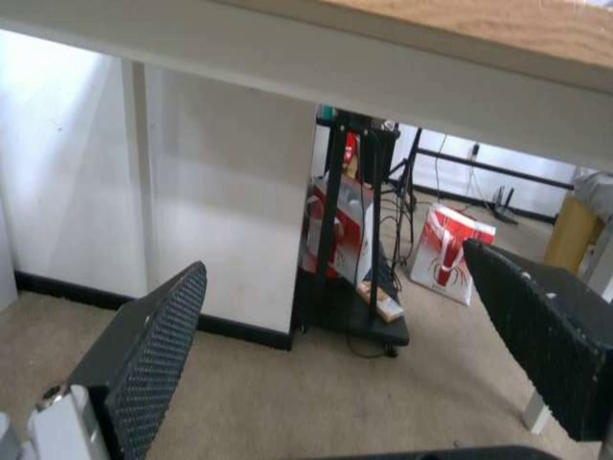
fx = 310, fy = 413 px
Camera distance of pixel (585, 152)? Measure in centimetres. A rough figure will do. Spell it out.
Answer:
Twenty-four centimetres.
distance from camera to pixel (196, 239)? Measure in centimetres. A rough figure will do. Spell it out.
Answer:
Ninety-two centimetres.
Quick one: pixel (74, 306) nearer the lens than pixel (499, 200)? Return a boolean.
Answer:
True
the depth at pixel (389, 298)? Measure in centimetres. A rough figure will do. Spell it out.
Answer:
One hundred nineteen centimetres.
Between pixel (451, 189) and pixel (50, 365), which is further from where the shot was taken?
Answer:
Pixel (451, 189).
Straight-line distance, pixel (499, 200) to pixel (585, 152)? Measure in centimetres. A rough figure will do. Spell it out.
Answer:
Three hundred twelve centimetres.
